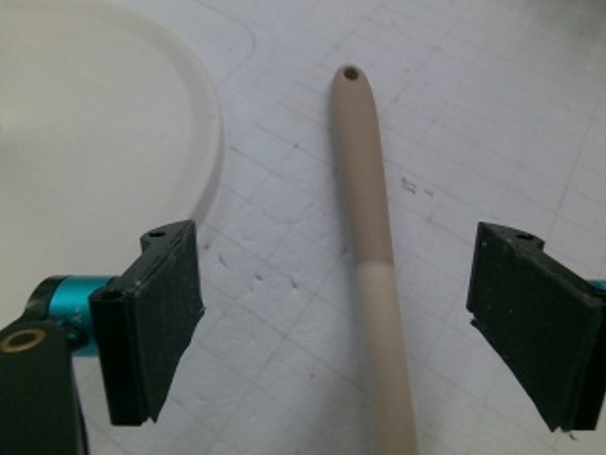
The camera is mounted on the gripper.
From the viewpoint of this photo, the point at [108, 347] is 6.8 centimetres away.
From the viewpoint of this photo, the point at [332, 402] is 14.1 centimetres away.
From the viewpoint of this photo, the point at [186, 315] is 9.2 centimetres away.
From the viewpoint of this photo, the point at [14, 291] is 14.1 centimetres away.
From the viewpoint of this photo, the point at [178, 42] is 21.5 centimetres away.
